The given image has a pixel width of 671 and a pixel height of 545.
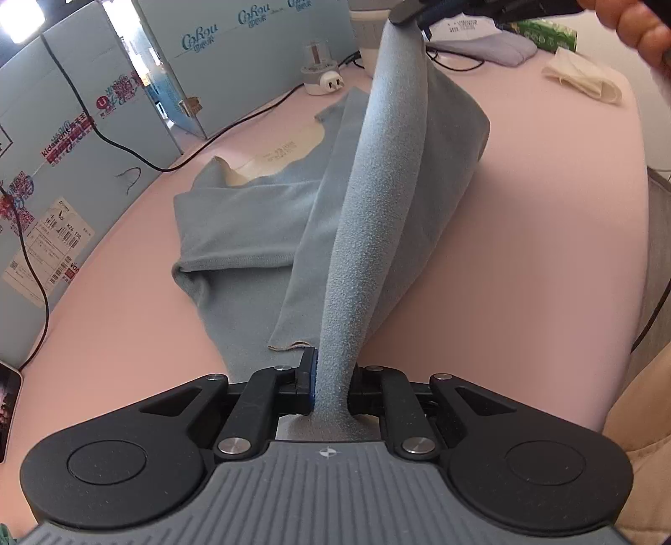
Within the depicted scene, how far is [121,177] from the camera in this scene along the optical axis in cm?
32.7

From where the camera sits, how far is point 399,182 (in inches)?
3.77

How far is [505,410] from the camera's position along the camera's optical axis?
0.071 meters

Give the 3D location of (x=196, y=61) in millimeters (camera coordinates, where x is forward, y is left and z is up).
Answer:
(311, 171, 288)

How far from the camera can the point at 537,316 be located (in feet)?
0.578

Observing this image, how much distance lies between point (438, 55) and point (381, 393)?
1.974 ft

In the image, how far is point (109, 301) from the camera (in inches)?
10.69

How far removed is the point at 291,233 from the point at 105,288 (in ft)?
0.731

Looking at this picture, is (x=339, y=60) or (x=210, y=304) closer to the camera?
(x=210, y=304)

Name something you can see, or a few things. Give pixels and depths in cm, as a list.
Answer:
- grey-blue garment (248, 226): 26.0 cm
- pink table (524, 251): 20.4 cm

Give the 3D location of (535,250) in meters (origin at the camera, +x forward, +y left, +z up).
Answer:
(0.202, -0.162, 0.023)

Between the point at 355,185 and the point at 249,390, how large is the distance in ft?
0.235

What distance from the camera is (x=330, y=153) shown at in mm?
305

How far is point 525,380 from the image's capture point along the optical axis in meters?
0.157

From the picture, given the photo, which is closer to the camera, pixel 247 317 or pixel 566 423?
pixel 566 423

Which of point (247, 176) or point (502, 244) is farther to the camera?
point (247, 176)

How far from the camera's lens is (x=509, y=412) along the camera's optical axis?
70 millimetres

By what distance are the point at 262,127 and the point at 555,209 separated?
0.363m
